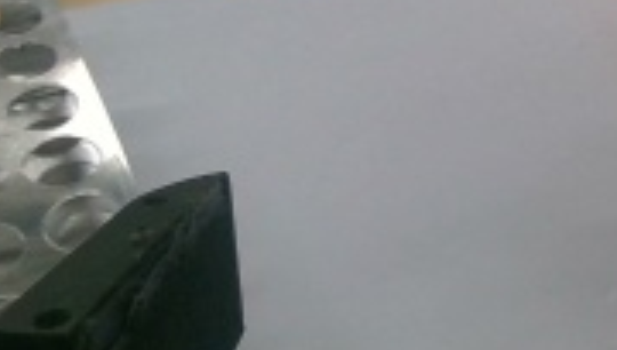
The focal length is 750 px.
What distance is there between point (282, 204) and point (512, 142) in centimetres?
10.2

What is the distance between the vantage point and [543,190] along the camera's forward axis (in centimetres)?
29.4

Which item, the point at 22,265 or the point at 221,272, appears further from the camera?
the point at 22,265

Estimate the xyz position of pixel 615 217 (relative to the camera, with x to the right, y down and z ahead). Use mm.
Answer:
(123, 17, 282)

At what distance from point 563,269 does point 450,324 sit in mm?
50

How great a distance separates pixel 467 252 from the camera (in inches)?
10.80

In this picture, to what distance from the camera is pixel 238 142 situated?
0.320 metres

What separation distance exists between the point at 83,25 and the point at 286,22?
0.093 m

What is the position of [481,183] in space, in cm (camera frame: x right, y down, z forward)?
(7.1, 0.3, 29.8)

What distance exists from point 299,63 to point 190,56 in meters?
0.050

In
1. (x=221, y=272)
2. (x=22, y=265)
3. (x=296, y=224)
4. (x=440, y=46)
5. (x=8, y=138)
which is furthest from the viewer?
(x=440, y=46)

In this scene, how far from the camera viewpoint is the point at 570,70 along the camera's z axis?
34.6 cm

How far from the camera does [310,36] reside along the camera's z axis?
1.216 feet

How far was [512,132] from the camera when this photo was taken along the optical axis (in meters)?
0.319

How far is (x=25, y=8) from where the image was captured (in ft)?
0.856

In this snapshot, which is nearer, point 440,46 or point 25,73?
point 25,73

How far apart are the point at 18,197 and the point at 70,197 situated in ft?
0.040

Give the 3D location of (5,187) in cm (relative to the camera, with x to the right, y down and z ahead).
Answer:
(-7.4, 0.3, 20.5)

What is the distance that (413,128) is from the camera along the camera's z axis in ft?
1.057

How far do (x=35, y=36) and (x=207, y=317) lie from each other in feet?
0.607

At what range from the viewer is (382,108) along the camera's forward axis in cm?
33.2

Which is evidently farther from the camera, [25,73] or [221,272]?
[25,73]

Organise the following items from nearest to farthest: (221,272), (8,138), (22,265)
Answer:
(221,272)
(22,265)
(8,138)
